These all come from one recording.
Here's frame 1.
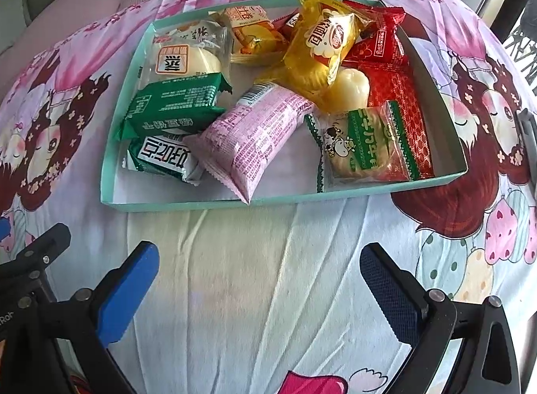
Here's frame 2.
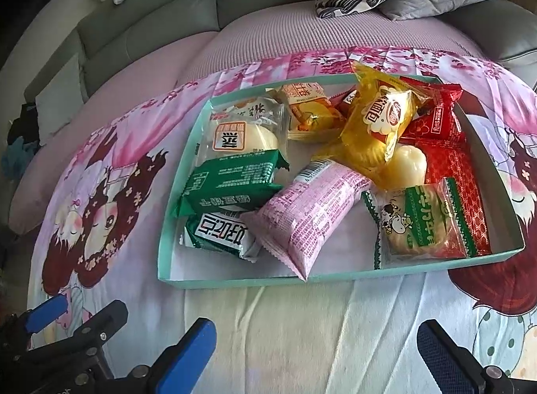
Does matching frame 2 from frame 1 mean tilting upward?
Yes
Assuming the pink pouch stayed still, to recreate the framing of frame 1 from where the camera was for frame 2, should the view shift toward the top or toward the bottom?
Toward the bottom
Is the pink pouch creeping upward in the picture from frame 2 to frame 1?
Yes
